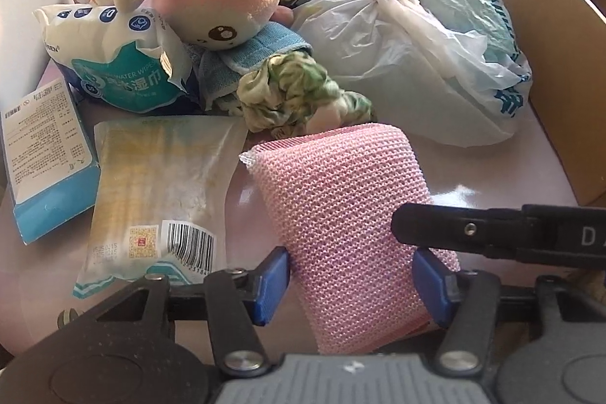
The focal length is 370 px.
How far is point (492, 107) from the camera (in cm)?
25.1
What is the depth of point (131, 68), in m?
0.186
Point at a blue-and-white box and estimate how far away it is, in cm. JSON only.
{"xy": [51, 163], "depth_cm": 18.0}
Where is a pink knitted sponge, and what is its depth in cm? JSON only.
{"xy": [333, 187], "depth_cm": 15.2}
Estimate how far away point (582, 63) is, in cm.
25.2
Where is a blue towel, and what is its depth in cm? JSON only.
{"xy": [220, 69], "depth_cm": 24.4}
